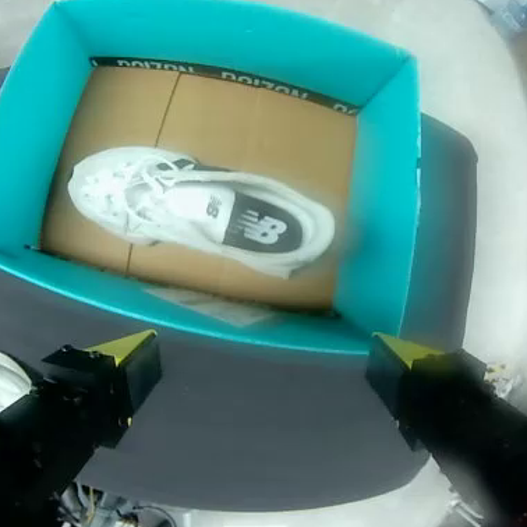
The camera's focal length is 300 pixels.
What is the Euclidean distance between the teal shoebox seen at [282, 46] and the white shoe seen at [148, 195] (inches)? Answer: 8.2 in
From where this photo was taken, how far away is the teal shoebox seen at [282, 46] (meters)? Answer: 0.272 m
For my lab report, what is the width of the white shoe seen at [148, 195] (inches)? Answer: 2.9 in
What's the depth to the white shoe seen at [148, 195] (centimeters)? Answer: 25.6 cm
